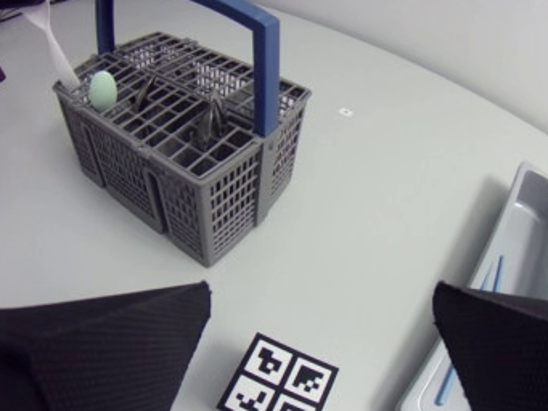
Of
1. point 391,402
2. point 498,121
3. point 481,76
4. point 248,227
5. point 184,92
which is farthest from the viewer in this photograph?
point 481,76

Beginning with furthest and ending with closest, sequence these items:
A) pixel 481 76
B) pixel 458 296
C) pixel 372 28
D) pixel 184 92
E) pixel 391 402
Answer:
pixel 372 28 → pixel 481 76 → pixel 184 92 → pixel 391 402 → pixel 458 296

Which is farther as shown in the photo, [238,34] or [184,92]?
[238,34]

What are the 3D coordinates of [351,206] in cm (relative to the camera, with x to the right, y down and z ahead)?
(8.3, 0.1, 39.1)

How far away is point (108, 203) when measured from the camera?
14.54 inches

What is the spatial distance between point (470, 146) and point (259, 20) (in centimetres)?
41.3

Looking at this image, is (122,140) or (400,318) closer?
(122,140)

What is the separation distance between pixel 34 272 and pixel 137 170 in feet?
0.520

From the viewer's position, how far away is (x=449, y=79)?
63.6 centimetres

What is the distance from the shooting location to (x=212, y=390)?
25.9 cm

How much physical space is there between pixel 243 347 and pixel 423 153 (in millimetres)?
345

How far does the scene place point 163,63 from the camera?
13.21 inches

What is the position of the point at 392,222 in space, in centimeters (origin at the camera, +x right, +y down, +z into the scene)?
(12.8, 1.9, 38.1)

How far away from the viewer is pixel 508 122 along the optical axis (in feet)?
1.808

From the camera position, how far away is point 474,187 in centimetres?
42.9

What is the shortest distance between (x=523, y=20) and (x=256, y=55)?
550mm

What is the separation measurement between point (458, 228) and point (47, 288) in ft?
1.454

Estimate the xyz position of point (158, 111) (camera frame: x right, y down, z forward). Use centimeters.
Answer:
(-9.9, -7.8, 29.1)

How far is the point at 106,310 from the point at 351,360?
263 millimetres

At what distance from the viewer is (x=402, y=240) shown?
1.203 ft

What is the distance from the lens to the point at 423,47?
62.5cm

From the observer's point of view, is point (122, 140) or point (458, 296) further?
point (122, 140)

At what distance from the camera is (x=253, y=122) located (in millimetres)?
279
